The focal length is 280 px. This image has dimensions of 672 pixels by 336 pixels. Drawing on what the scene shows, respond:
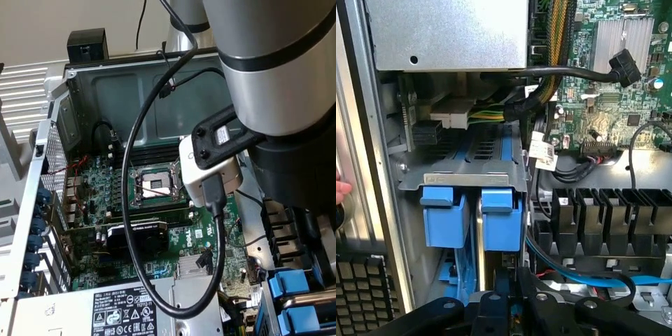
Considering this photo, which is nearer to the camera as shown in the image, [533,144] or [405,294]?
[405,294]

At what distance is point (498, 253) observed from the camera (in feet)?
0.537

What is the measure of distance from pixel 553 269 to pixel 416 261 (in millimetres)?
113

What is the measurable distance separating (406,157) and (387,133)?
0.024 meters

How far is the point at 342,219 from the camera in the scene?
314mm

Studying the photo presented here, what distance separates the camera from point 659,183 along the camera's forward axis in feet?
0.991

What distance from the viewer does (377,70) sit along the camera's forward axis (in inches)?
4.45

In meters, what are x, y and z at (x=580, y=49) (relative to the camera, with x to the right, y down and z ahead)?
(0.066, -0.102, 0.240)

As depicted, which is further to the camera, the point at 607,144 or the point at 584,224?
the point at 607,144

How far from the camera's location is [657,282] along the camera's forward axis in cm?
18.9

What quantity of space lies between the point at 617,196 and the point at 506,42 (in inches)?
6.65

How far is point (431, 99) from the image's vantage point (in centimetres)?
15.9

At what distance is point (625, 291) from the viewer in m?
0.239

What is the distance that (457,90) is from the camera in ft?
0.799

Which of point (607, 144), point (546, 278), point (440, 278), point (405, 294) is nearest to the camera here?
point (405, 294)

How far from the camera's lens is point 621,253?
0.735ft

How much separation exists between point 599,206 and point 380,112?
169mm

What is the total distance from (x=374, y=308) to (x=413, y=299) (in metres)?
0.248

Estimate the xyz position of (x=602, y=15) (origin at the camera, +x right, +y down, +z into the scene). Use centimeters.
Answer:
(8.1, -12.6, 23.0)

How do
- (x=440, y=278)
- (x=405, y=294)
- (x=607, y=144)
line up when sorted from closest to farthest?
1. (x=405, y=294)
2. (x=440, y=278)
3. (x=607, y=144)

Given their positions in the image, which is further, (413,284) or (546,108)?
(546,108)

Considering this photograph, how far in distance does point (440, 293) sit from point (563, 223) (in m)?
0.112

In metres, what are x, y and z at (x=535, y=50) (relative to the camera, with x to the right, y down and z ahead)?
(0.026, -0.100, 0.234)
